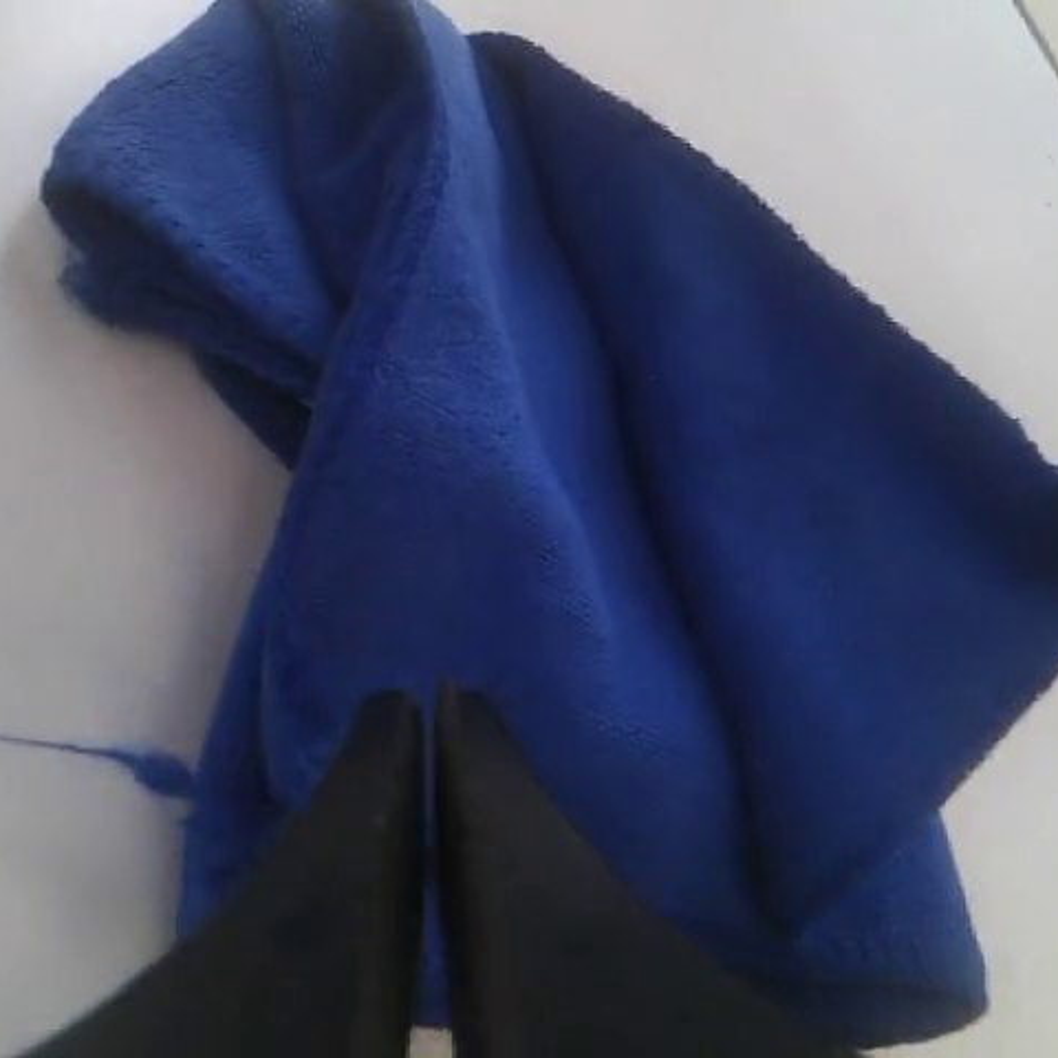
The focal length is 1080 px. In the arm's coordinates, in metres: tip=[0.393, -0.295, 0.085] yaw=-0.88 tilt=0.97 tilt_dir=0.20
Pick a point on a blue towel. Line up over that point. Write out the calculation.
Blue towel: at (633, 479)
Going straight down, the gripper lands at: (216, 828)
Offset right in the image ≈ 0.077 m
Offset up in the image ≈ 0.071 m
Image right, in the arm's axes = (cos(yaw), sin(yaw)) = (cos(-0.88), sin(-0.88)) = (0.637, -0.771)
Image up, in the arm's axes = (-sin(yaw), cos(yaw)) = (0.771, 0.637)
Move = offset right × image right + offset up × image up = 0.077 × (0.637, -0.771) + 0.071 × (0.771, 0.637) = (0.104, -0.014) m
Target = tip + move = (0.393, -0.295) + (0.104, -0.014) = (0.497, -0.309) m
Length of the move = √(0.104² + (-0.014)²) = 0.105 m
Already lined up (within 0.02 m)? 0.105 ≥ 0.02, so no
